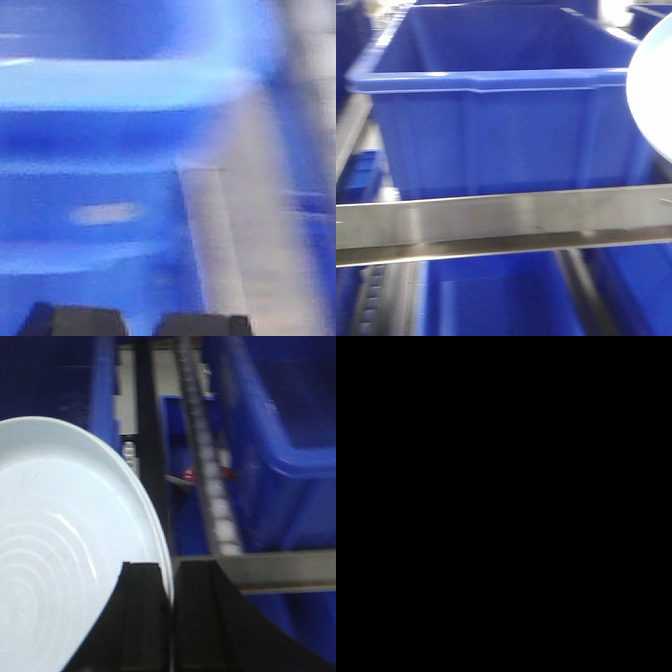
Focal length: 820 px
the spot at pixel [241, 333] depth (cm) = 11.4
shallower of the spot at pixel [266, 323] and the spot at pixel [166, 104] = spot at pixel [166, 104]
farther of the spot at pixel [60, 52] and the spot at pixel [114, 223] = spot at pixel [60, 52]
